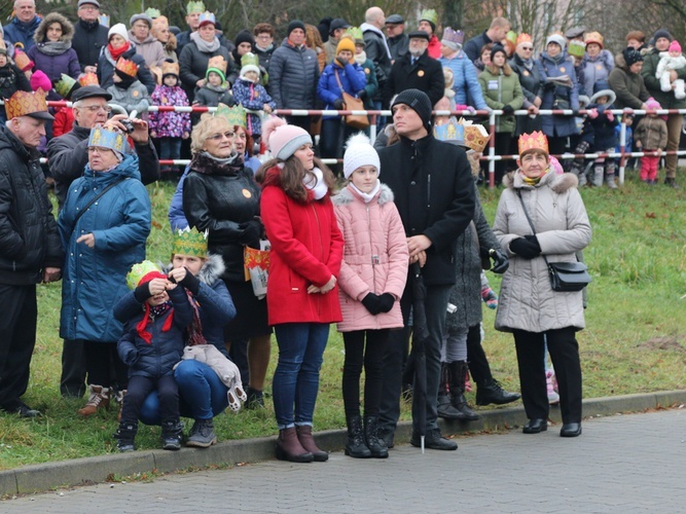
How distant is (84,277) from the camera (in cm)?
1843

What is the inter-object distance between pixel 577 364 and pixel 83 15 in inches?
562

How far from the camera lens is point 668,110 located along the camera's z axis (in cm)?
4376

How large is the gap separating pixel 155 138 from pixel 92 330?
14.3 m

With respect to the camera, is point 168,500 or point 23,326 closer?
point 168,500

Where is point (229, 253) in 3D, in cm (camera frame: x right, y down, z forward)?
(-80, -3, 1911)

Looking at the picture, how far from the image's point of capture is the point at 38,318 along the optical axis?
82.7 feet

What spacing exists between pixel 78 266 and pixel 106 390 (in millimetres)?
1039

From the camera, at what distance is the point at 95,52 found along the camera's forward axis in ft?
109

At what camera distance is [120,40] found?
32.2 m

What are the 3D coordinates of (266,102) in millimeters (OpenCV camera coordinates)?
(-953, -1938, 33785)

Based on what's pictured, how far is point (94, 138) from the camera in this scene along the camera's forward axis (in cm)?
1841

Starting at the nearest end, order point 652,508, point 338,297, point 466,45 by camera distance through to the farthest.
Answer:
point 652,508
point 338,297
point 466,45

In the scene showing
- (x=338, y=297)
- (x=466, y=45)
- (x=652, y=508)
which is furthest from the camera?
(x=466, y=45)

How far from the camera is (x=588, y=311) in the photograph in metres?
29.8

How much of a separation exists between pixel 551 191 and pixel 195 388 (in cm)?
473

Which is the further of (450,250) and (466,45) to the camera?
(466,45)

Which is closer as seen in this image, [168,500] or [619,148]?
[168,500]

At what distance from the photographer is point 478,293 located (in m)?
20.7

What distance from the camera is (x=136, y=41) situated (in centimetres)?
3589

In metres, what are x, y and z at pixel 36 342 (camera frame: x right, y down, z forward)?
(-2.68, 0.75, 23.60)

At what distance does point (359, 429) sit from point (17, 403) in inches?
92.8

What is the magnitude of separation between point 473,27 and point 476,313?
55951 millimetres
